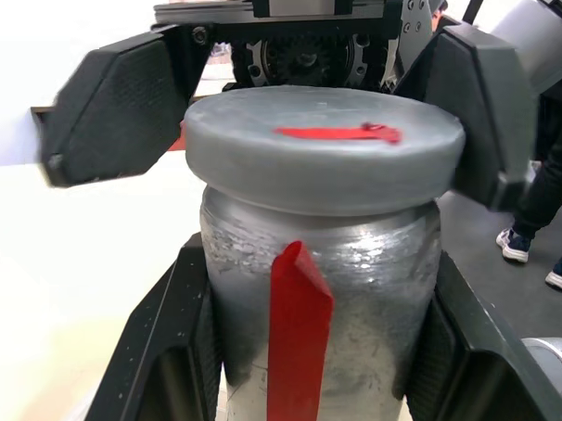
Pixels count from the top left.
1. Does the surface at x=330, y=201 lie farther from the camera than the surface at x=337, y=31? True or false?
false
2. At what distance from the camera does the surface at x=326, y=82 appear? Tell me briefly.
Somewhere near 12.0 centimeters.
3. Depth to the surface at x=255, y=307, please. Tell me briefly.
6.3 centimeters.
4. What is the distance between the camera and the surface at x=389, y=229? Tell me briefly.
5.9 centimeters, roughly.
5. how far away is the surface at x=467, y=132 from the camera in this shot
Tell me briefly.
6.7 centimeters, roughly.
